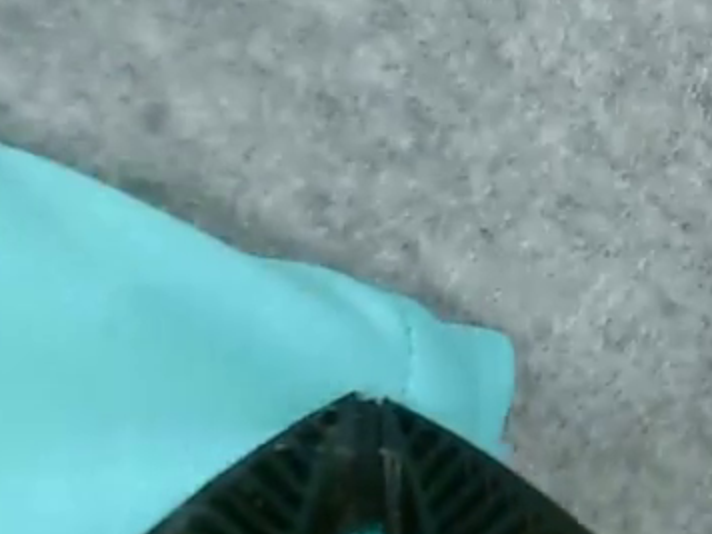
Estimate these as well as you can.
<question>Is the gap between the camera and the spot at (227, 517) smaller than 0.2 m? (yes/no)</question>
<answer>yes</answer>
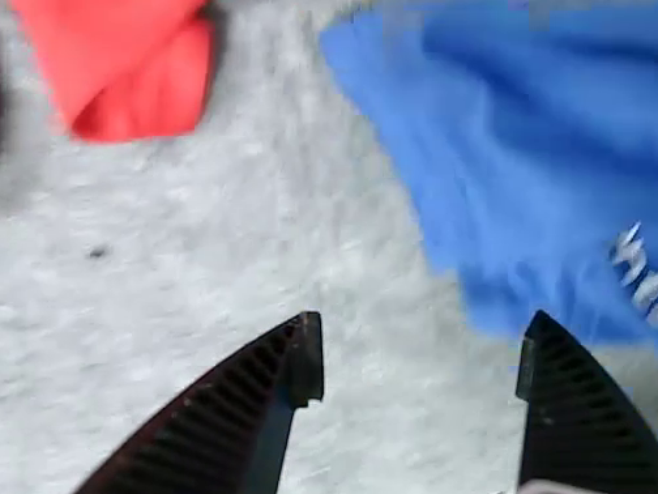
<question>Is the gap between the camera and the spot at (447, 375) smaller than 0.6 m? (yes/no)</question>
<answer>yes</answer>
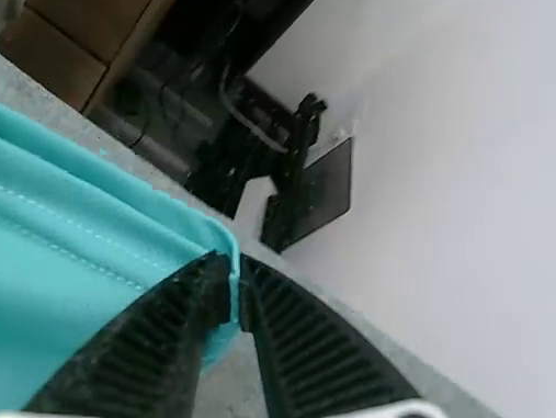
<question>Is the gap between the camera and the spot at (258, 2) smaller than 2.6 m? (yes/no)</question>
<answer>yes</answer>
